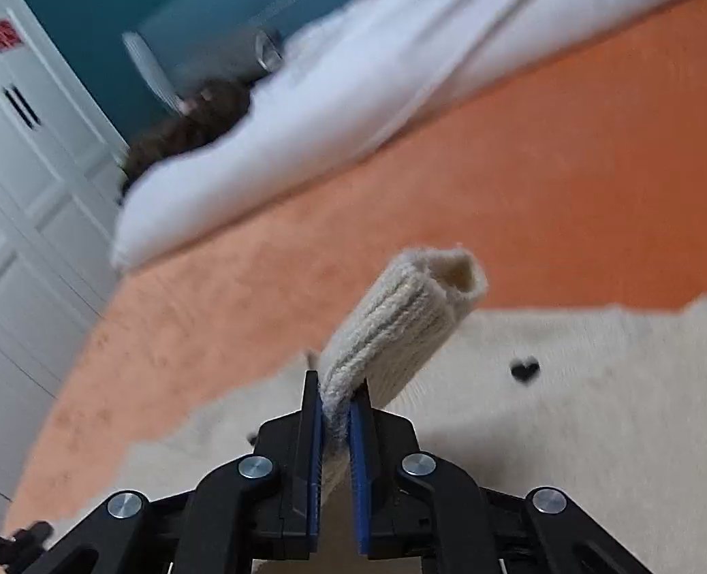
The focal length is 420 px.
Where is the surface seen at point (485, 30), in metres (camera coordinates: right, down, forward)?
(0.249, -0.468, 0.647)

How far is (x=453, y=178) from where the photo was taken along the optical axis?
0.51 meters

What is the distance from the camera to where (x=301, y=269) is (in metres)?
0.53

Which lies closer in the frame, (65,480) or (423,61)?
(65,480)

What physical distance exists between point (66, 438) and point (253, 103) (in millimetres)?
909

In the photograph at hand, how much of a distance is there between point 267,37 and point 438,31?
70.5 centimetres

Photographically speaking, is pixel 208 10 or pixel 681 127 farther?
pixel 208 10

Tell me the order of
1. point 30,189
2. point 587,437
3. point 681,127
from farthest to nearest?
1. point 30,189
2. point 681,127
3. point 587,437

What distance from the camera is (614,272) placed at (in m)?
0.28

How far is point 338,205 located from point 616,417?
488 mm

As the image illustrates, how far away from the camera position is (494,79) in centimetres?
66.9

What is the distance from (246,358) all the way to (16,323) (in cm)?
118.9

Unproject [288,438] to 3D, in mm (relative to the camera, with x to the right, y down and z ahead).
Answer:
(-15, 36, 96)

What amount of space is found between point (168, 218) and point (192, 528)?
0.85m

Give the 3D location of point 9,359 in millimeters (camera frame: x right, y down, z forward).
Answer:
(-1093, 242, 1009)

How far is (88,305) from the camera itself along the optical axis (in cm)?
140.8

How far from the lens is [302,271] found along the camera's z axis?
1.723 ft

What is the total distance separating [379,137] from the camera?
707mm

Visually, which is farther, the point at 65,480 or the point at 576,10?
the point at 576,10

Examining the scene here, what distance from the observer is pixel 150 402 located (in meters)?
0.47

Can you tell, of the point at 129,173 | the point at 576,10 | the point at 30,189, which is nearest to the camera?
the point at 576,10

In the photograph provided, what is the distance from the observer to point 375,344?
126 mm

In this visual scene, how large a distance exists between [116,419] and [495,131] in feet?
2.15
